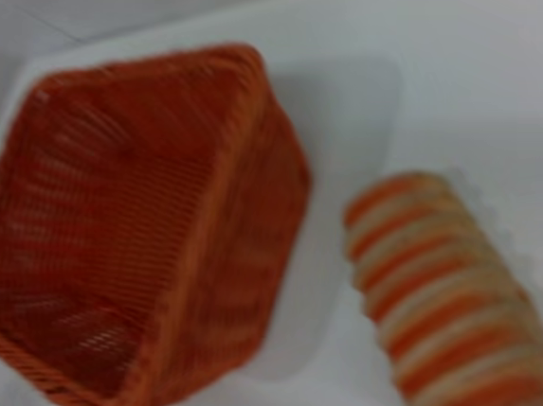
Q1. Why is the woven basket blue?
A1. The basket isn't blue; it's reddish-orange.

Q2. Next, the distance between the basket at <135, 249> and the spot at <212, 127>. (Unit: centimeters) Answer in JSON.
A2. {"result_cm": 14.0}

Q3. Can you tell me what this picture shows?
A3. A slightly blurry view of a reddish-orange woven basket and a ridged, orange-and-cream striped object on a white surface.

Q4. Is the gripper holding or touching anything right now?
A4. No gripper is visible in the picture, so I can't see it holding or touching anything.

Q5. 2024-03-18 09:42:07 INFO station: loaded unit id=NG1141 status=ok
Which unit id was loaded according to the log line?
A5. The unit id loaded was NG1141.

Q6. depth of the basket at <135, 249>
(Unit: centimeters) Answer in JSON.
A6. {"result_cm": 50.1}

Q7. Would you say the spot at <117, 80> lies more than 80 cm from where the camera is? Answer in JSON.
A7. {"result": false}

